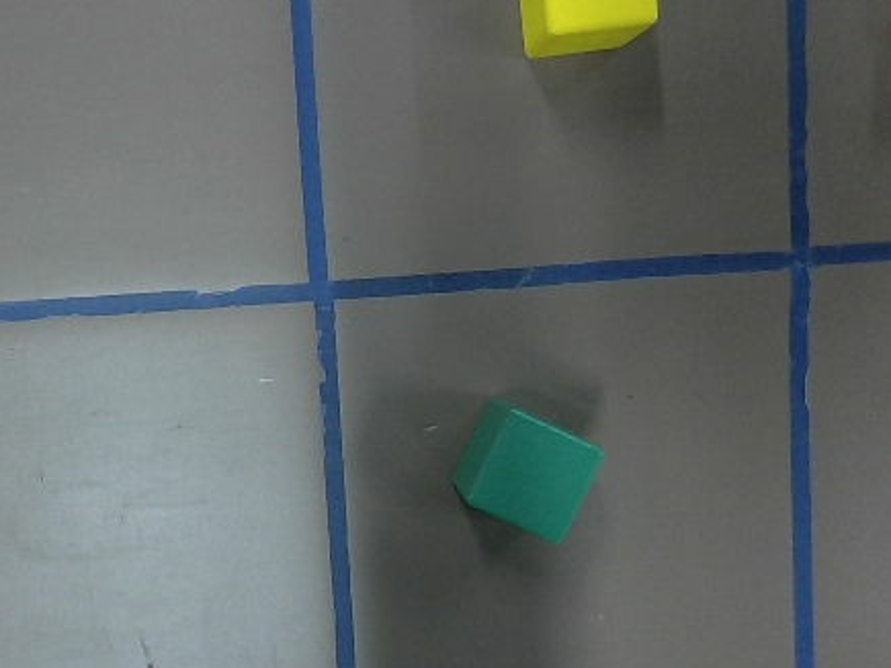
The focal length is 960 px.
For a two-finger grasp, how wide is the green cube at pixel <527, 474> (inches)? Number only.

2.3

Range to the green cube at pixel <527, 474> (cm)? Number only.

44.1

